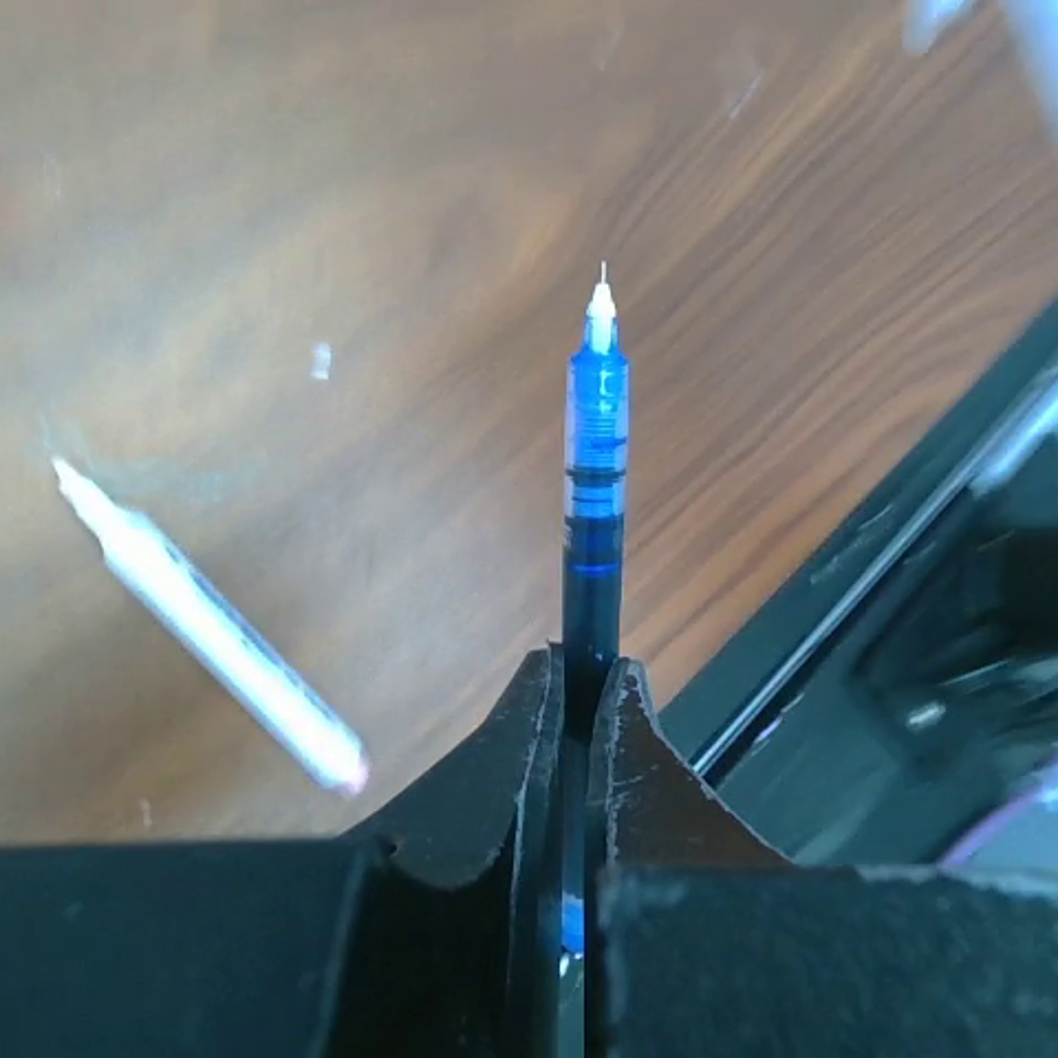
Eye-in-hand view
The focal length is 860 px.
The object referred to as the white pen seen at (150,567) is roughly 12 cm long.
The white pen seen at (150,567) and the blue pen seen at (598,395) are 16 cm apart.
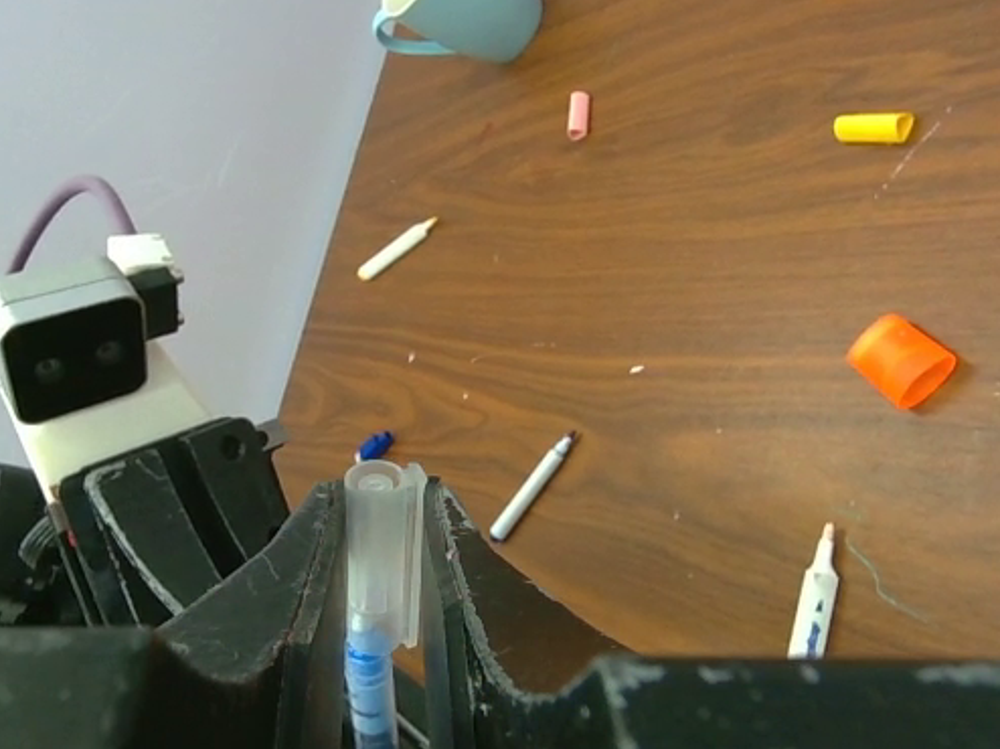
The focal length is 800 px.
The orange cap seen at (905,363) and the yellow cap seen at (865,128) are 12 cm apart.
